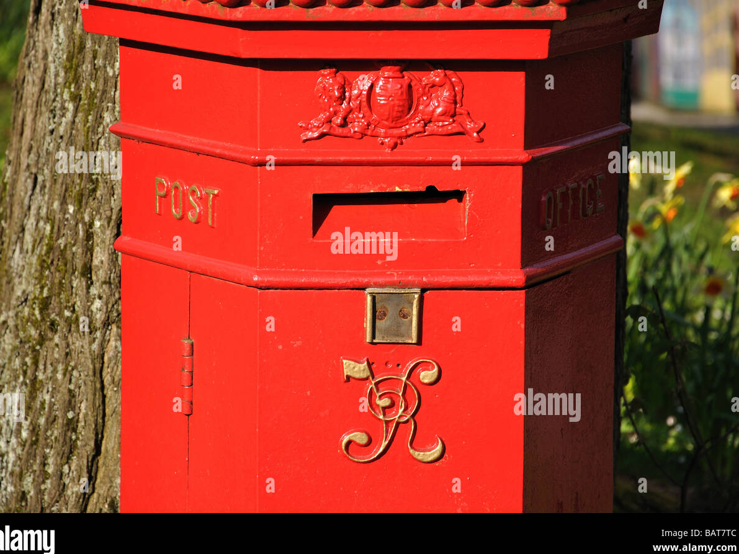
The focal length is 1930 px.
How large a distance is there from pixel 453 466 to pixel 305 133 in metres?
0.80

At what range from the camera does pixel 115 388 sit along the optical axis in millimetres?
5018

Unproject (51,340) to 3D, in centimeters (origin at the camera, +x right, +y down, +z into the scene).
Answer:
(-84, 17, 510)

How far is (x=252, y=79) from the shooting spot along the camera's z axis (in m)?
3.63

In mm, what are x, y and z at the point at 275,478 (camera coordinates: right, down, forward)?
(-193, 413, 3953)

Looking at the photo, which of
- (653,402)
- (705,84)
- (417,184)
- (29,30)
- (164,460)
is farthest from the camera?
(705,84)

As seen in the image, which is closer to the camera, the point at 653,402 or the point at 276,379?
the point at 276,379

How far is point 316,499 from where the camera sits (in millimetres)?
4001

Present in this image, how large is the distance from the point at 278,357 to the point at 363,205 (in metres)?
0.35

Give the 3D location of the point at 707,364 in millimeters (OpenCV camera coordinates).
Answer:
(1250, 324, 7156)

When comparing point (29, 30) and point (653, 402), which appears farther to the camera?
point (653, 402)

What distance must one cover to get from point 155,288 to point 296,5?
970mm

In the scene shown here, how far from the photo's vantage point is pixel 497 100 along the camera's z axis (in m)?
3.66

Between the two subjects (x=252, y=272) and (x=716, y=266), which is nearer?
(x=252, y=272)

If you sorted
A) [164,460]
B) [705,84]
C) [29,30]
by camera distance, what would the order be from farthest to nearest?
[705,84]
[29,30]
[164,460]

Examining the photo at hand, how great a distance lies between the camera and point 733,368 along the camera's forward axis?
23.5 feet

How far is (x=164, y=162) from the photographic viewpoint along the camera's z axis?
403cm

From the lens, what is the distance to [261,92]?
11.9 feet

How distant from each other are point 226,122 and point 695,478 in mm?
3438

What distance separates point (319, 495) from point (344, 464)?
9 cm

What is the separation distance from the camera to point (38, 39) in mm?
5149

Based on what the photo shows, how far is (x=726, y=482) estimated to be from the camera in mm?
6352

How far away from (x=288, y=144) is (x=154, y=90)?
499 millimetres
